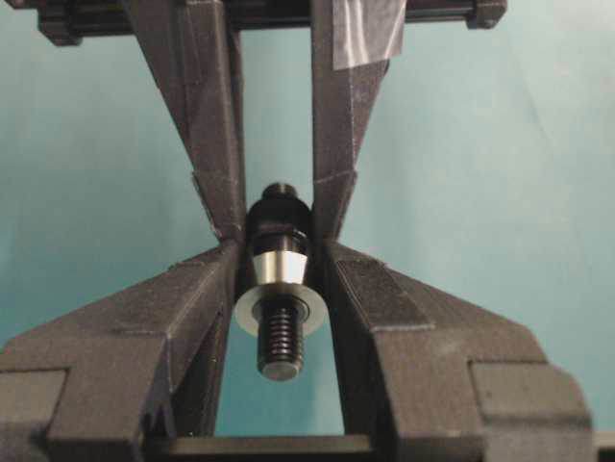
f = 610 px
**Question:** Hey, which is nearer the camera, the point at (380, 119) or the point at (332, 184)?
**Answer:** point at (332, 184)

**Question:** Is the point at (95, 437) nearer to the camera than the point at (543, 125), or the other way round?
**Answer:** point at (95, 437)

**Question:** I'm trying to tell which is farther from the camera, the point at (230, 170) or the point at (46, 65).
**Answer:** point at (46, 65)

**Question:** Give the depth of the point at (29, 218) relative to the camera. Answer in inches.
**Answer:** 8.7

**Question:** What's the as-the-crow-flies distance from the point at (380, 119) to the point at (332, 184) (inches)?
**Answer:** 6.1

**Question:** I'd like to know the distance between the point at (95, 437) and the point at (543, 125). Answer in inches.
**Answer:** 10.1

